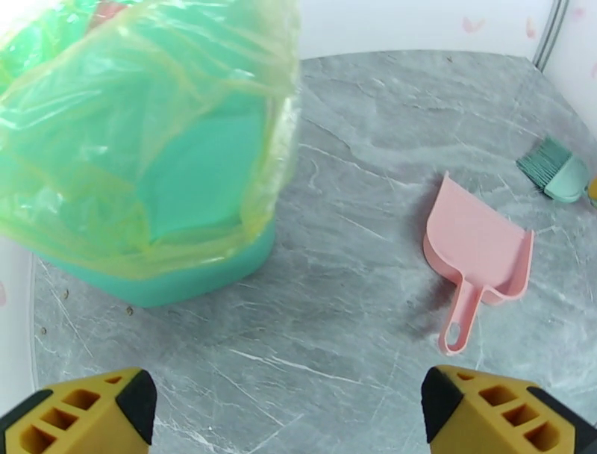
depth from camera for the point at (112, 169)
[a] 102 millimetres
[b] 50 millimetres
[a] 102 millimetres
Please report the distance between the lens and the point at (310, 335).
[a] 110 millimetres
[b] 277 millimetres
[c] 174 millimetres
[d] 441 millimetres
[b] 277 millimetres
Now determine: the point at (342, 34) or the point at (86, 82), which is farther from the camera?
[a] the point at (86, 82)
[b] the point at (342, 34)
[b] the point at (342, 34)
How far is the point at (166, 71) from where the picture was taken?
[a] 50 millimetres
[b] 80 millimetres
[b] 80 millimetres
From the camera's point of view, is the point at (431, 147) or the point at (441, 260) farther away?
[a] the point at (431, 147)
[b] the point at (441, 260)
[a] the point at (431, 147)
